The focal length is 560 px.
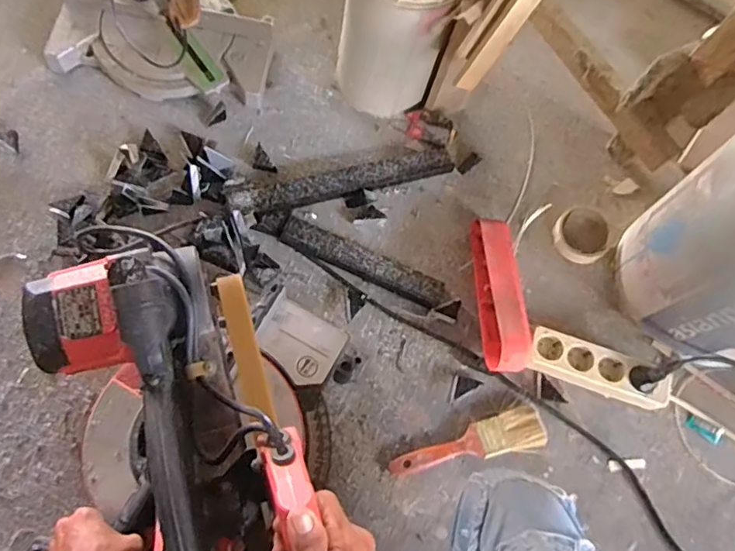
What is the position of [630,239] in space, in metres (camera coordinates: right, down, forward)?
(0.398, -0.055, 0.905)

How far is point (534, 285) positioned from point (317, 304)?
0.338 m

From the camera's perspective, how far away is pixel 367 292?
2.782 feet

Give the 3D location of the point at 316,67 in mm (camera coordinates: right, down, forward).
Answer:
(-92, -371, 994)

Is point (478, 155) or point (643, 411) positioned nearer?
point (643, 411)

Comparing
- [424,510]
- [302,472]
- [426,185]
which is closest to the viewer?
[302,472]

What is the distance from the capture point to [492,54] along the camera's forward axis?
0.753 m

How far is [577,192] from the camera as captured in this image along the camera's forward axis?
0.961 meters

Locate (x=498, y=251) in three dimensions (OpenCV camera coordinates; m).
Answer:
(0.190, -0.036, 0.856)

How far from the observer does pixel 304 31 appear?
3.372ft

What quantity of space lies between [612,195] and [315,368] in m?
0.589

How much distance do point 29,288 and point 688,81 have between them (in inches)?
34.43

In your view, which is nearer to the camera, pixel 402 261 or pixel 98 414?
pixel 98 414

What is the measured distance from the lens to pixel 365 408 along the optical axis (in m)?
0.791

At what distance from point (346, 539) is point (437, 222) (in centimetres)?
58.5

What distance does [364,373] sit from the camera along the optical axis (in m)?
0.808

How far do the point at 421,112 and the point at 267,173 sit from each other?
27.9 cm

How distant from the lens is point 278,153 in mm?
914

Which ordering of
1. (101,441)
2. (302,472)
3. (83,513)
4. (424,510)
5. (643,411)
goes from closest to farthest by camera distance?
(302,472)
(83,513)
(101,441)
(424,510)
(643,411)

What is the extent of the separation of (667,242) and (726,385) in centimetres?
24.4

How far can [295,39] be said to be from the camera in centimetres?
101.9

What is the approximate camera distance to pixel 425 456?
0.774 m

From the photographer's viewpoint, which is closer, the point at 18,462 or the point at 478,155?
the point at 18,462
